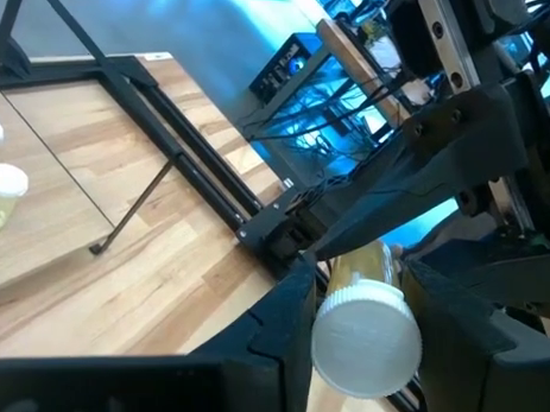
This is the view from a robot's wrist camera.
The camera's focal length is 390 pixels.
What is the Euclidean distance from the gripper fingertips to the white cap seen at (367, 341)?
2.4 cm away.
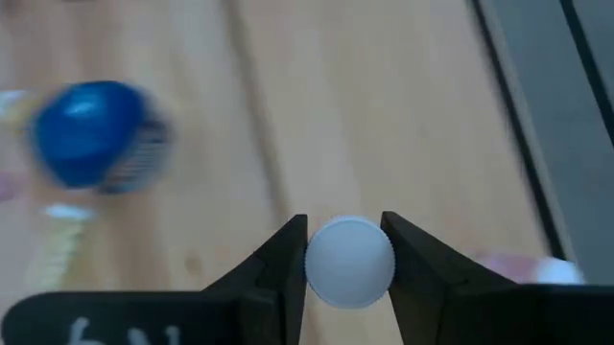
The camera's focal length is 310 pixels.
What is the Euclidean distance from the gripper fingertips to the small bottle seen at (348, 261)?
2.3 cm away.
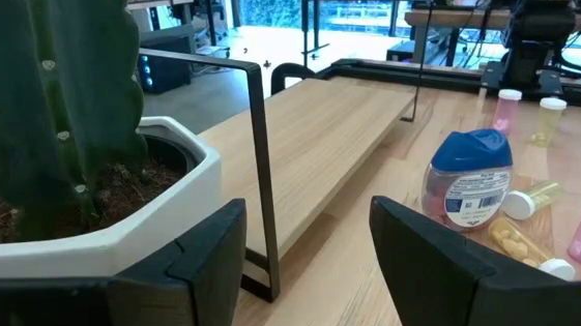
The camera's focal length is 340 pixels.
What is the Euclidean distance from the gripper fingertips to the pot seen at (87, 223)?
10.7 cm away.
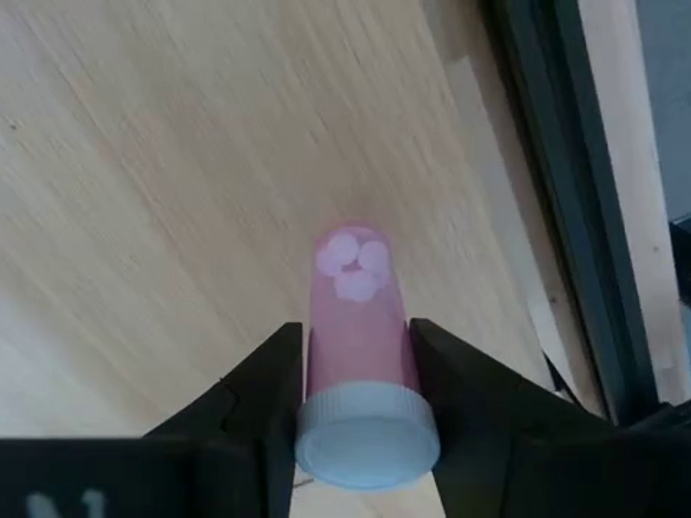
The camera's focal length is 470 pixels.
What is the Euclidean distance from the gripper fingertips to the pink medicine bottle?
1.6 cm away.
